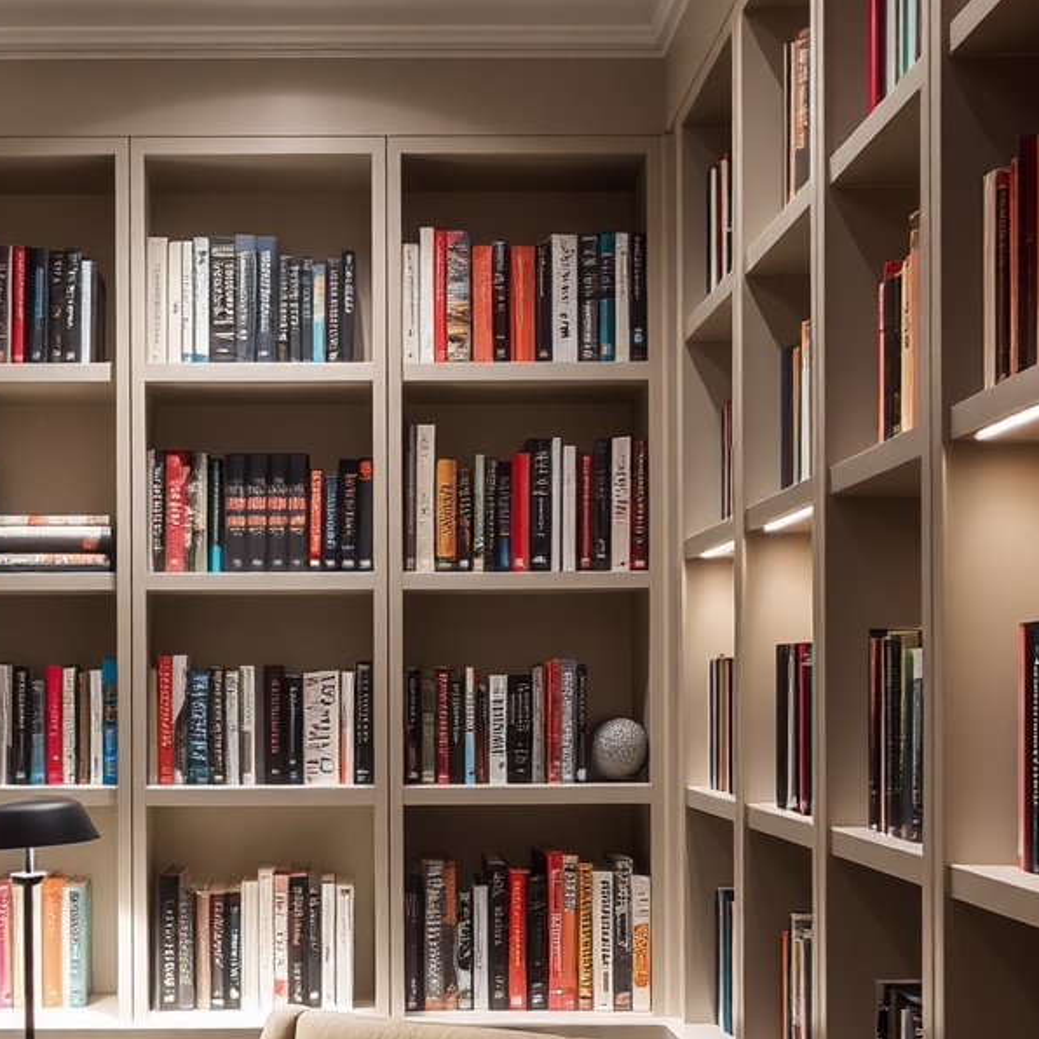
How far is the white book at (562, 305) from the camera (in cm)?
363.5
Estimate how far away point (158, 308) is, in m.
3.639
